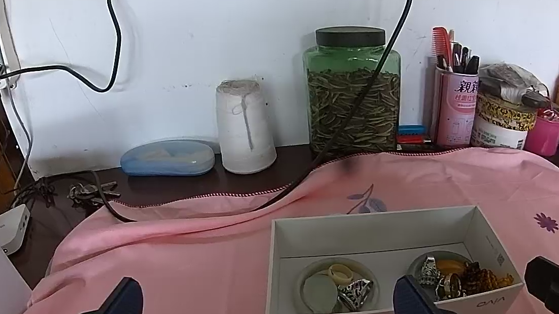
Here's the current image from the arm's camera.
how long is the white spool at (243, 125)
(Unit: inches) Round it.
About 5 inches
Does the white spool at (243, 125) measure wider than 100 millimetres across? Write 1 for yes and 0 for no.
0
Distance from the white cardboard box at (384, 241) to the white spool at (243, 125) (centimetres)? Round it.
About 22 centimetres
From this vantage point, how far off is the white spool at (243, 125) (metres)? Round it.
About 0.37 metres
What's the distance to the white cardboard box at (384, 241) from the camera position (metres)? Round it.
About 0.26 metres
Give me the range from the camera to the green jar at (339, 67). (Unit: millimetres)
About 328 millimetres
